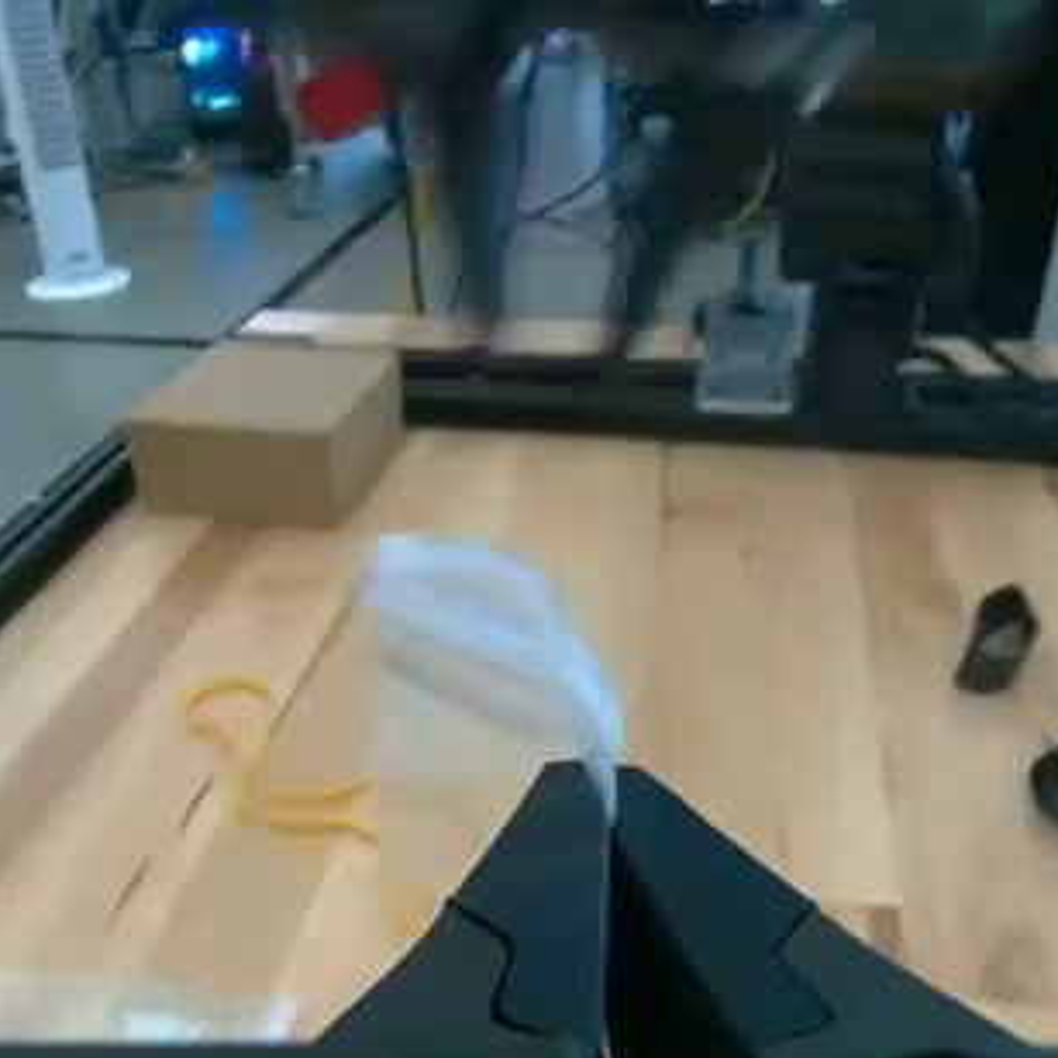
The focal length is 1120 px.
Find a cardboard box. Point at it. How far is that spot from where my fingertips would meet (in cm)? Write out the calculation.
Where the fingertips would meet: pixel (602, 826), depth: about 11.0 cm
Cardboard box: pixel (270, 429), depth: about 51.9 cm
Forward = object depth - fingertip depth = 51.9 - 11.0 = 40.9 cm
Right of the fingertips: about -11.6 cm
Down from the fingertips: about -11.3 cm
Distance = sqrt(forward^2 + right^2 + down^2) = sqrt(40.9^2 + (-11.6)^2 + (-11.3)^2) = 44.0 cm
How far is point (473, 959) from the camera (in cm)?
6.7
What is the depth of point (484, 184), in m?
0.257
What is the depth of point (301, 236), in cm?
376.0
